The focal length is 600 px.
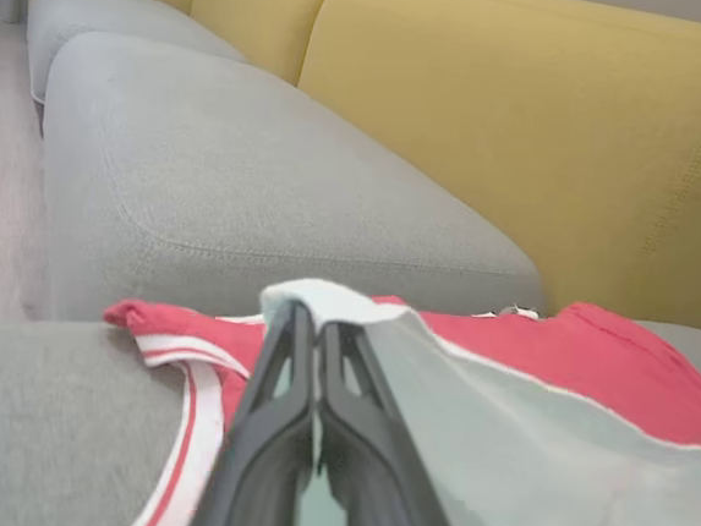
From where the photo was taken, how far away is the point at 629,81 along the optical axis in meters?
0.775

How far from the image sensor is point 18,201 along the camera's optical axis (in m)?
1.221

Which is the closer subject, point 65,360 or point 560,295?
point 65,360

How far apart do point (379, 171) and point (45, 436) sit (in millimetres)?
671

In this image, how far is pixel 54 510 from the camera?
0.198 meters

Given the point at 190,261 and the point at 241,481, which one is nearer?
the point at 241,481

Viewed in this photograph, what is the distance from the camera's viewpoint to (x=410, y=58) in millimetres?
1170

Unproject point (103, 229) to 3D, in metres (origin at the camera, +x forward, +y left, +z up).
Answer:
(0.561, 0.238, 0.033)

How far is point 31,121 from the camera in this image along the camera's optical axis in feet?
5.498

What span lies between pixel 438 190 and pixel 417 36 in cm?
41.1

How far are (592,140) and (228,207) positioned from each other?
1.639 feet

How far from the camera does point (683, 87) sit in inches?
28.43

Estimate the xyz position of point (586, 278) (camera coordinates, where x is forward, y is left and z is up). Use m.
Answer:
(0.796, -0.306, -0.020)

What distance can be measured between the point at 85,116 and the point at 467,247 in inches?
21.87

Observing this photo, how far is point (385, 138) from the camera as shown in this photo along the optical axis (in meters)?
1.208

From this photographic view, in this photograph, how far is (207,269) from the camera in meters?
0.534

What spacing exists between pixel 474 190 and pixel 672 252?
319 millimetres

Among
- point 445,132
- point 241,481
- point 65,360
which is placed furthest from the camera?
point 445,132

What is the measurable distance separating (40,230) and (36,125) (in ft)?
2.304

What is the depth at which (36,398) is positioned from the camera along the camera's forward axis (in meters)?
0.250

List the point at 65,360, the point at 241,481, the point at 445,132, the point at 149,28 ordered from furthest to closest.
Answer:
the point at 149,28 > the point at 445,132 > the point at 65,360 > the point at 241,481

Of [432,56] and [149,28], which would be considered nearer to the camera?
[432,56]

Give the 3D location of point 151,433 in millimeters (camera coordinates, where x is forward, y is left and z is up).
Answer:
(248, 85, -73)
